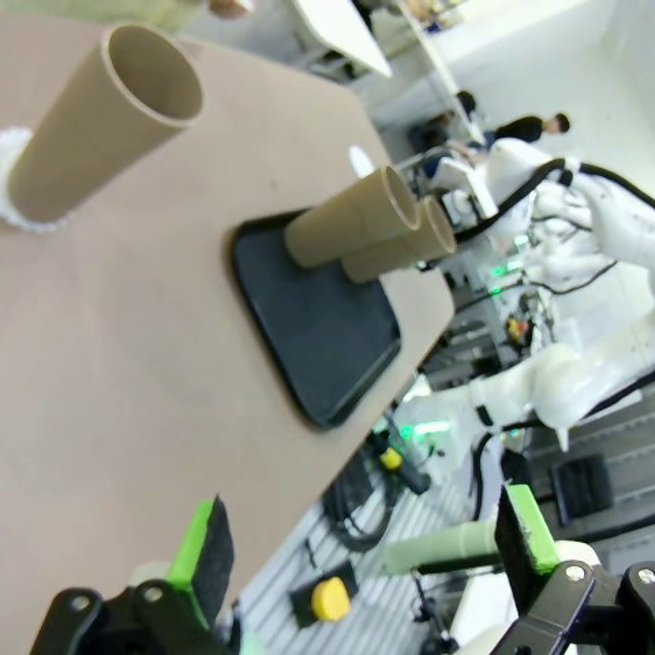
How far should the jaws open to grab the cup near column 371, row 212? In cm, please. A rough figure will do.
7 cm
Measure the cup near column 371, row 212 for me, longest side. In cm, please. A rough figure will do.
17 cm
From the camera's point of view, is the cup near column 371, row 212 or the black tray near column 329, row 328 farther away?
the black tray
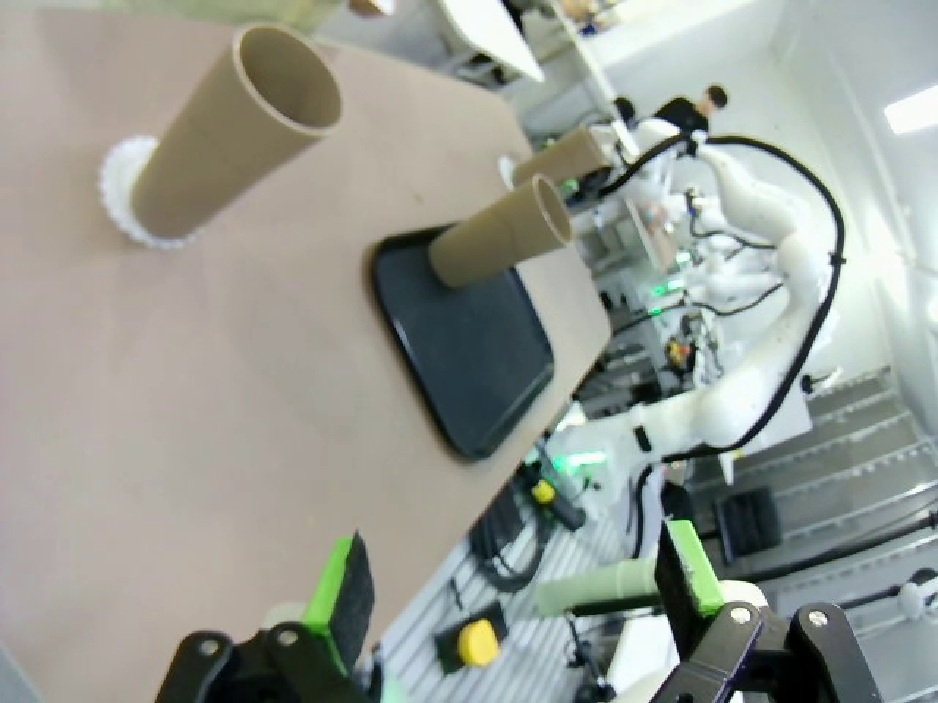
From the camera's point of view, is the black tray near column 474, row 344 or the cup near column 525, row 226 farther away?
the black tray
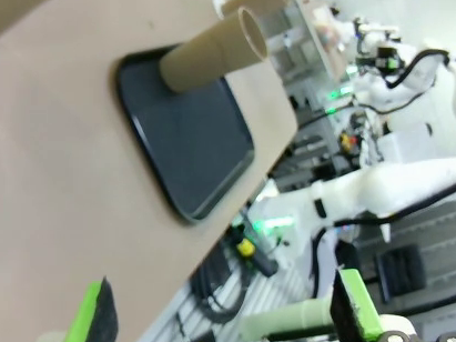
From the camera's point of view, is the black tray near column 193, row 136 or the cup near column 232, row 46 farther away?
the black tray
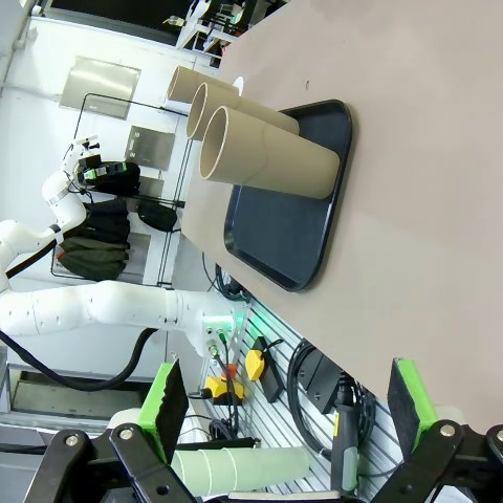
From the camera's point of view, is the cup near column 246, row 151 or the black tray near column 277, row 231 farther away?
the black tray
